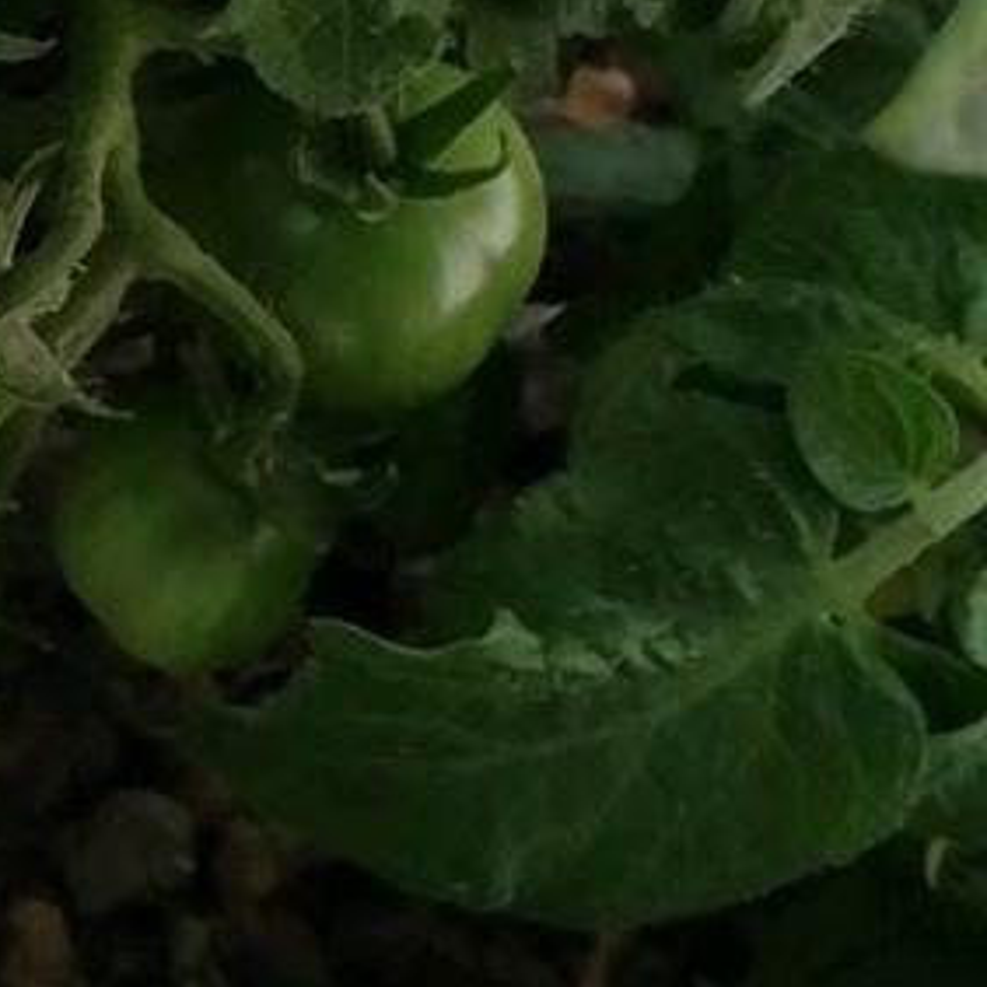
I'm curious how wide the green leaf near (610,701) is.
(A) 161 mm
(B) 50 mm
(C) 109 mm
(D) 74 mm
B
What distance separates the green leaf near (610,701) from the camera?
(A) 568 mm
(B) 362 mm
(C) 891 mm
A
